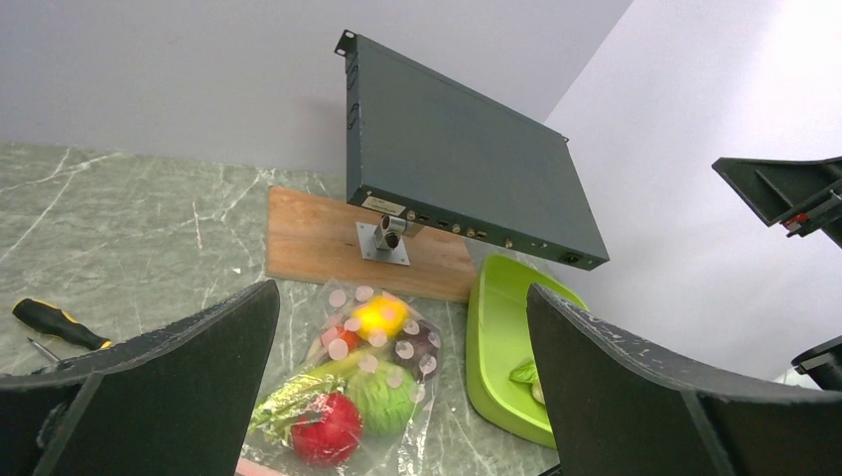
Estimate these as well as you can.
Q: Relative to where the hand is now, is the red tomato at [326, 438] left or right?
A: left
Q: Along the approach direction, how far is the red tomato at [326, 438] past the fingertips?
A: 0.05 meters
